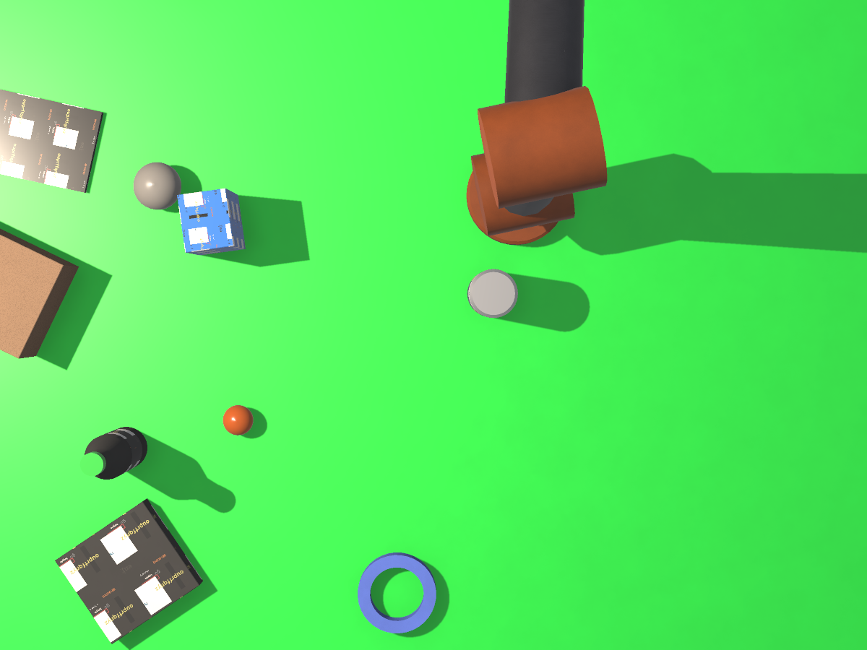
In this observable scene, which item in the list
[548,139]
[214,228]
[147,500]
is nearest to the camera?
[548,139]

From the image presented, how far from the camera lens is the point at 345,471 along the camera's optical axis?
7.441 ft

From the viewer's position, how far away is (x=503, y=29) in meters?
2.26

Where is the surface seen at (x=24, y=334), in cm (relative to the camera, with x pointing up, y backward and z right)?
(-1.3, -216.9, -55.8)

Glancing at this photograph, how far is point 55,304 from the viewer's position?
7.329ft

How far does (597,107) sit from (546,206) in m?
0.28

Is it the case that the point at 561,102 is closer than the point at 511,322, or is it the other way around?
the point at 561,102

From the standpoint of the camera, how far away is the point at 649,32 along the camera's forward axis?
7.407 ft

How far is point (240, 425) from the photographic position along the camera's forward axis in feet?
7.30

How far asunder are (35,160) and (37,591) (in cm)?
61.4

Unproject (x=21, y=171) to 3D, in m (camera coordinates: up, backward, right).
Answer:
(0.217, -2.250, -0.584)

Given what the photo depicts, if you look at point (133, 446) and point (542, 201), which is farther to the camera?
point (133, 446)

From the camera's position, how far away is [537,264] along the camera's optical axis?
89.10 inches

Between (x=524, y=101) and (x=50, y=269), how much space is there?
822mm

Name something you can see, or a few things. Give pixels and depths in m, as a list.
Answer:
- box (129, 571): 2.234 m

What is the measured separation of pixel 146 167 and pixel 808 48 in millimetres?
949

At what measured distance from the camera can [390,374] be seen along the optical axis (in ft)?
7.43

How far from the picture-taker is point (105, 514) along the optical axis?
2269 millimetres
